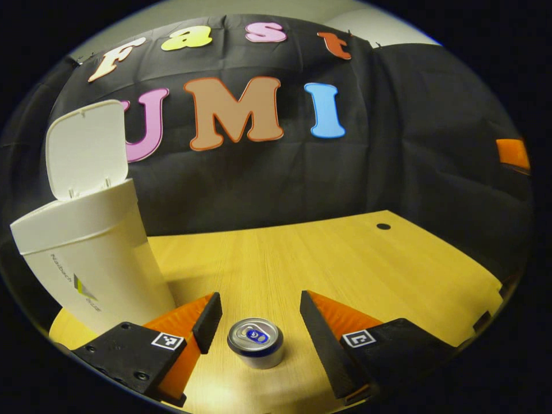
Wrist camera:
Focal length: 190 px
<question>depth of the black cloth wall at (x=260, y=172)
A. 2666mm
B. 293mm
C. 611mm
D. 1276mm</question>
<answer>C</answer>
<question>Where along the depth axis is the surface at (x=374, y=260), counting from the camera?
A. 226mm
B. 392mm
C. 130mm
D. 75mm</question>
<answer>B</answer>
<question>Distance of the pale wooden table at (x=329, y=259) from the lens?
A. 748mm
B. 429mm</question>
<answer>B</answer>
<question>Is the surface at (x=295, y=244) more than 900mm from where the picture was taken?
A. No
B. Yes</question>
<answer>A</answer>
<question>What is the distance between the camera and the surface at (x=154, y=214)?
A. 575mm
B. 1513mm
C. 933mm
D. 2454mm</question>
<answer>A</answer>
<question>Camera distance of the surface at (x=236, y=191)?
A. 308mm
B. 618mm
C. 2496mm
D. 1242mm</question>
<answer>B</answer>
